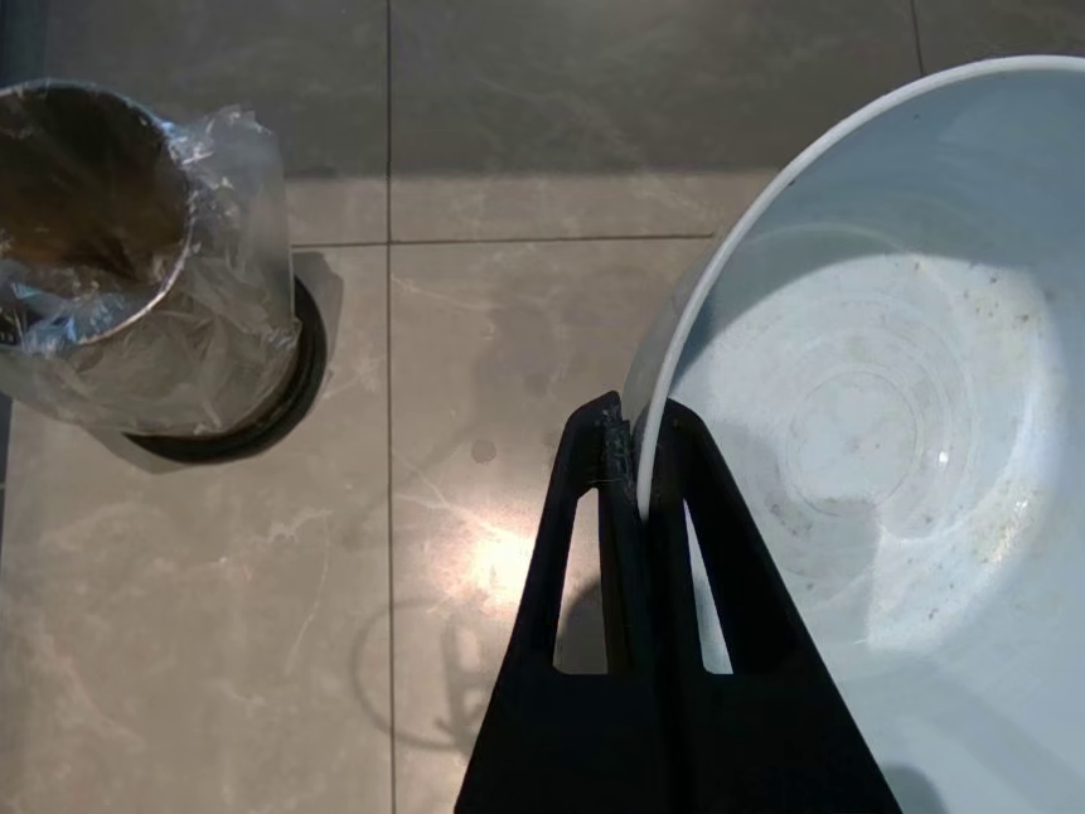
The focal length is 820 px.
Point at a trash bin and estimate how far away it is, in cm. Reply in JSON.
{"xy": [83, 235], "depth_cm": 63.8}
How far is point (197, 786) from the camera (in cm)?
74.2
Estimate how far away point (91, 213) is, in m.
0.63
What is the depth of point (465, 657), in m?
0.78
